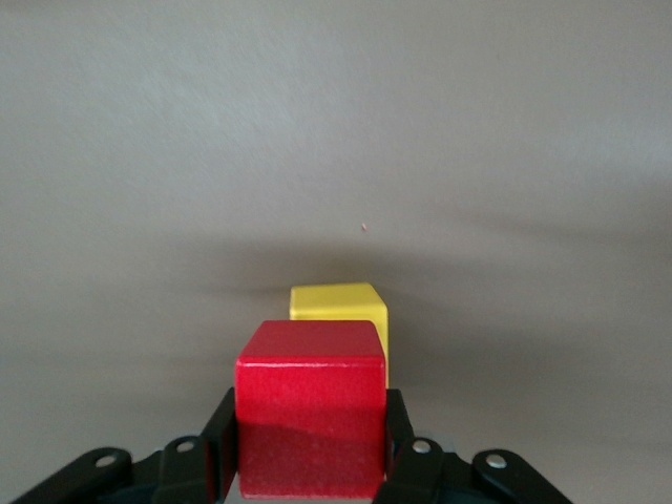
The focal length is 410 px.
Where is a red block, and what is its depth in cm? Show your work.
Position in the image: (309, 375)
Opposite edges: (236, 409), (384, 409)
Size in the image = 384 - 236 = 148 px
True size ≈ 5.0 cm
Depth = focal length * true size / size in the image = 410 * 5.0 / 148 = 13.9 cm
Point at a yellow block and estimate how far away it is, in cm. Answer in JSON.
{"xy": [334, 301], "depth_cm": 21.6}
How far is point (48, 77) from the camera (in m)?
0.217
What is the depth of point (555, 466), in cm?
29.5
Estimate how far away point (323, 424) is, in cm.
13.7
